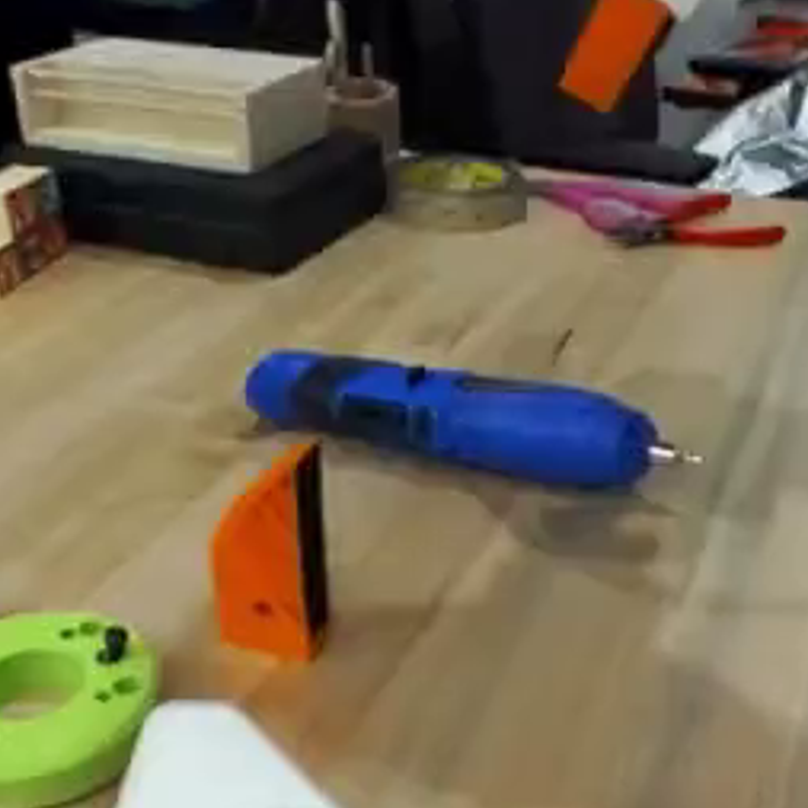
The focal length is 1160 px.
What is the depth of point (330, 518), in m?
0.528
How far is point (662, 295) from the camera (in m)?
0.760
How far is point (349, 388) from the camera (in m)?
0.565
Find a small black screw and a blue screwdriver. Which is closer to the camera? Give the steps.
Small black screw: at (113, 637), depth ≈ 41.0 cm
Blue screwdriver: at (451, 416), depth ≈ 54.2 cm
Comparison: 41.0 < 54.2
Closer: small black screw
